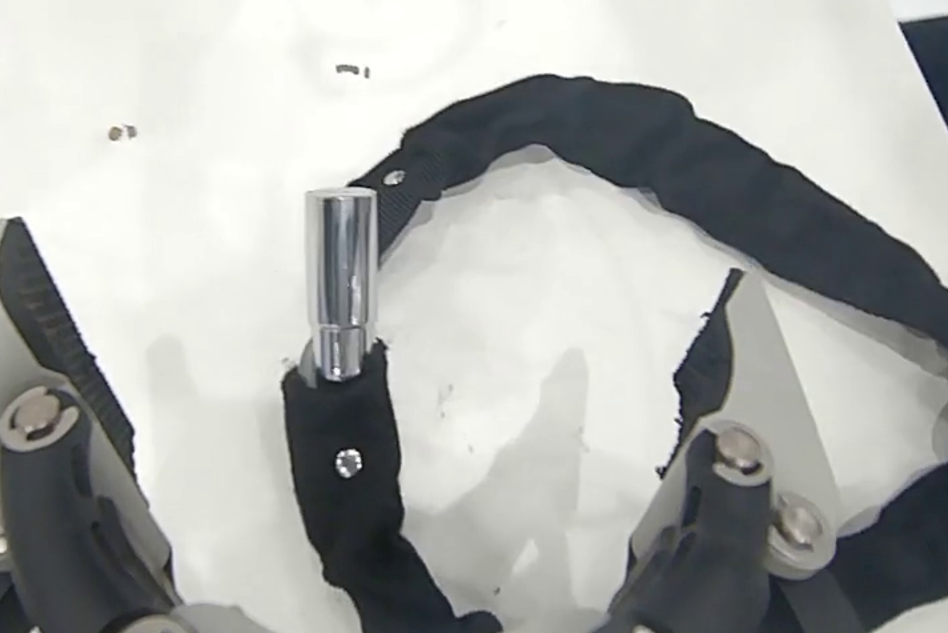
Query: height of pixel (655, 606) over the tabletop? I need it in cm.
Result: Pixel (655, 606) is 12 cm above the tabletop.
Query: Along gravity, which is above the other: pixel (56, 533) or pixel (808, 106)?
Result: The one that's higher is pixel (56, 533).
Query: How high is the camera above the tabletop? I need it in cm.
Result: The camera is 19 cm above the tabletop.
